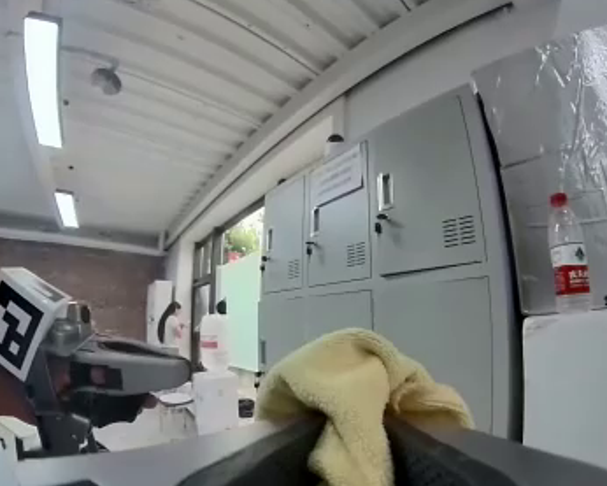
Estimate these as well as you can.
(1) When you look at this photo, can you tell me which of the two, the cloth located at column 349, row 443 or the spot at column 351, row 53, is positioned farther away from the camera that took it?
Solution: The spot at column 351, row 53.
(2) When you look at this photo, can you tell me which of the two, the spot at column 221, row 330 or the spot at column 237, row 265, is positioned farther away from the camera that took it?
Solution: The spot at column 237, row 265.
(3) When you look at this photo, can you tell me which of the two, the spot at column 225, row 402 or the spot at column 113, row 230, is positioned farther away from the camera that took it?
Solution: The spot at column 113, row 230.
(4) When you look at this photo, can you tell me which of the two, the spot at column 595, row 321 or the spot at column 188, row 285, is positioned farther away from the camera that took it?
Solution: The spot at column 188, row 285.
